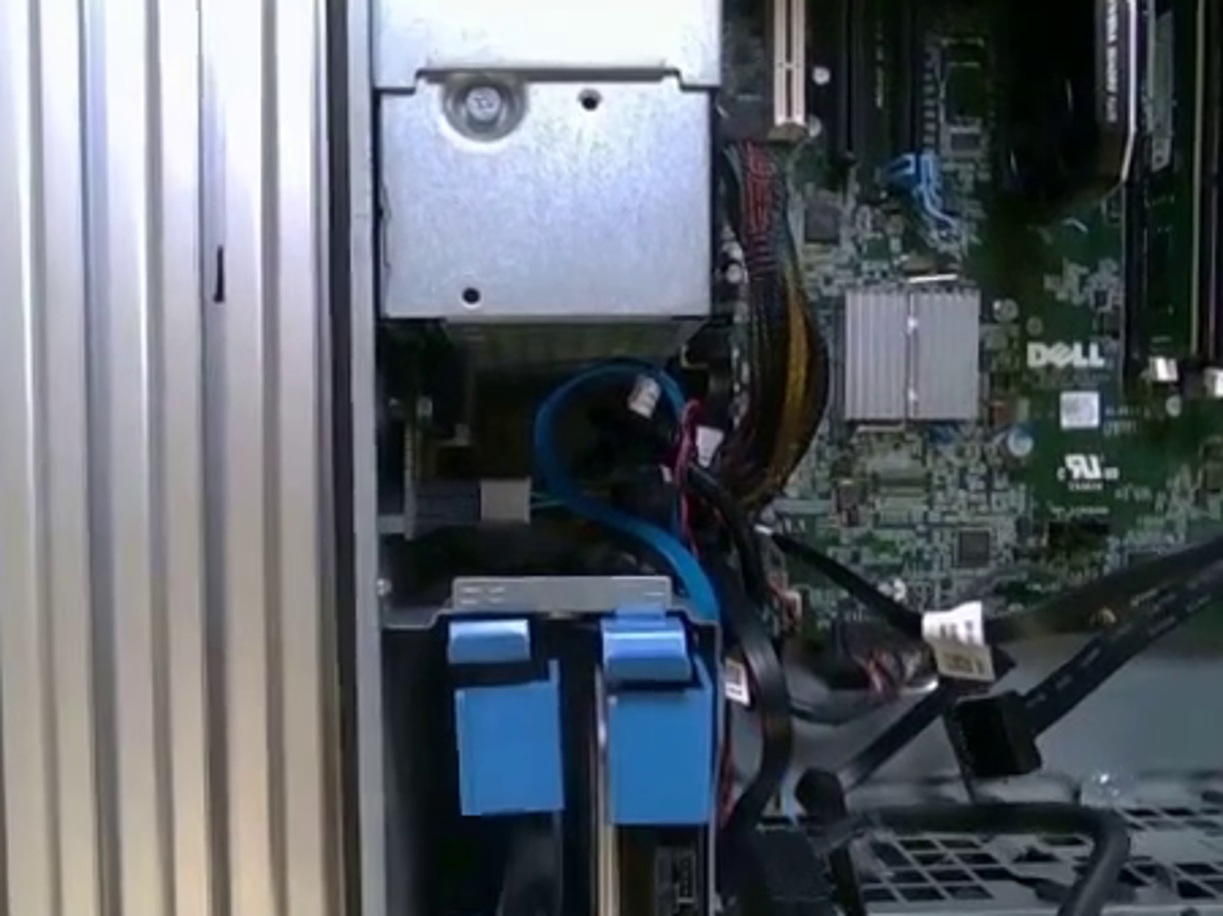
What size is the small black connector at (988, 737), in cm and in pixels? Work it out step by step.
True size: about 1.4 cm
Edges: (954, 747), (1033, 726)
Apparent size = sqrt((1033 - 954)^2 + (747 - 726)^2) = 82 px
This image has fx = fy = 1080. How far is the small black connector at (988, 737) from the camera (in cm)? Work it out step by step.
Distance from the camera = focal length * true size / apparent size = 1080 * 1.4 / 82 = 18.4 cm
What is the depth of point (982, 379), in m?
0.35
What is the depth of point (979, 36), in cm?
34.3
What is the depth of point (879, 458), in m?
0.35
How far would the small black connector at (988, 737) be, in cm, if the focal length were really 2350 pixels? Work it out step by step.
Distance from the camera = focal length * true size / apparent size = 2350 * 1.4 / 82 = 40.1 cm
